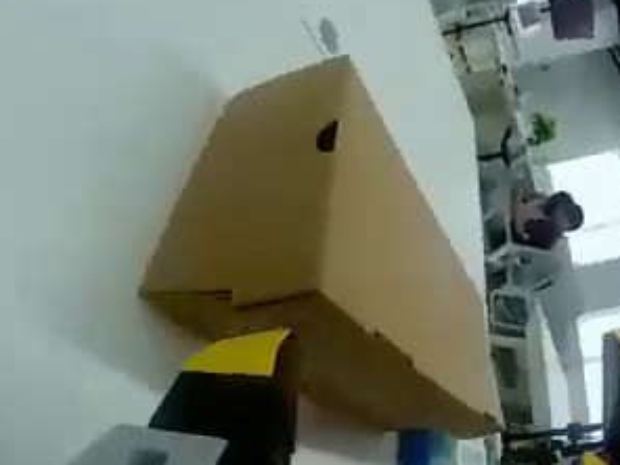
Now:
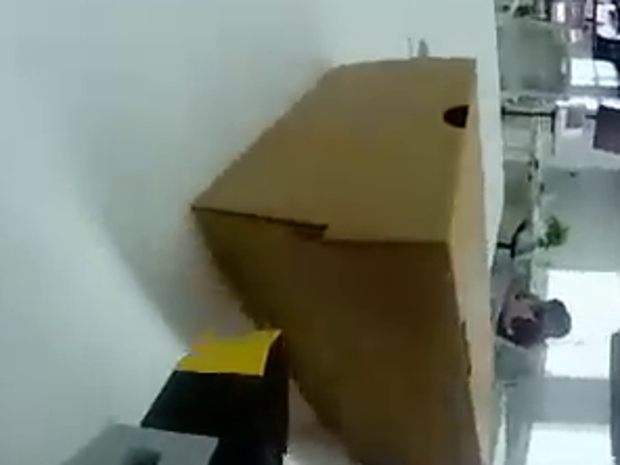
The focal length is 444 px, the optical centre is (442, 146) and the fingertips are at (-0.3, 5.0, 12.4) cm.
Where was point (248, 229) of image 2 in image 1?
[185, 299]
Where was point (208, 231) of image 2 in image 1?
[159, 304]
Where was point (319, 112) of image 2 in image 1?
[213, 168]
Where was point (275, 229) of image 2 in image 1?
[203, 296]
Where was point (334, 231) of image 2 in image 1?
[237, 296]
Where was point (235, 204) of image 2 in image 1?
[164, 285]
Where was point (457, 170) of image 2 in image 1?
[330, 201]
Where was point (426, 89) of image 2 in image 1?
[297, 113]
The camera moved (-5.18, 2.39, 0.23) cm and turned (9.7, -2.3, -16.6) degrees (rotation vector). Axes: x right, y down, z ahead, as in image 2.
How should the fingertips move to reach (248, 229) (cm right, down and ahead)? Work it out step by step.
In image 1: (185, 299)
Lens distortion: too large to triangulate
Estimated depth: about 15.7 cm
Right of the camera: about -7.5 cm
Down from the camera: about 3.2 cm
Offset = (right, down, depth) - fingertips = (-7.5, 3.2, 15.7) - (-0.3, 5.0, 12.4) = (-7.2, -1.8, 3.3) cm
Would closing now pinch that exact spot? no
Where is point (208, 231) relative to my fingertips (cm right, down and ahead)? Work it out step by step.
In image 1: (159, 304)
Lens distortion: too large to triangulate
Estimated depth: about 16.7 cm
Right of the camera: about -9.9 cm
Down from the camera: about 3.6 cm
Offset = (right, down, depth) - fingertips = (-9.9, 3.6, 16.7) - (-0.3, 5.0, 12.4) = (-9.6, -1.4, 4.3) cm
Would closing now pinch that exact spot? no
